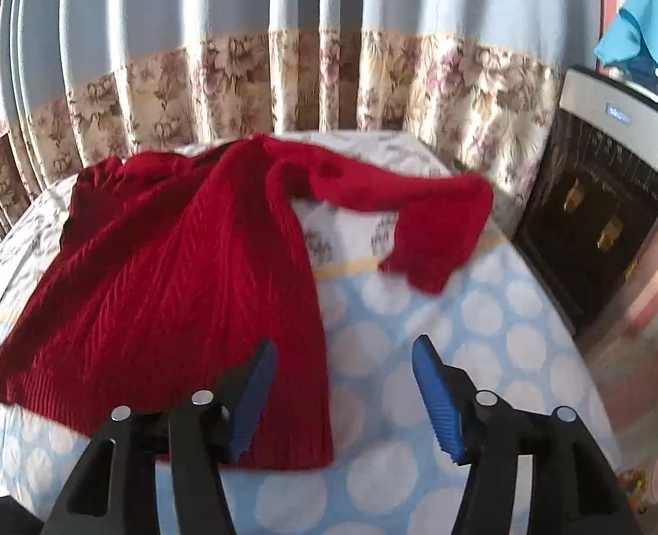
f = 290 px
Q: Locate the floral curtain and estimate the distance from the camera (centimeters).
A: <293, 85>, 60.0 cm
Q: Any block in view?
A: No.
Q: How far is it from the spot at <528, 462> over to the spot at <133, 350> (centimeters)? Just the number.
A: 33.0
Q: How far from the camera would you say the spot at <184, 372> is (centimeters)? Just the number.
A: 19.5
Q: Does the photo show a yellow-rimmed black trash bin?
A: No.
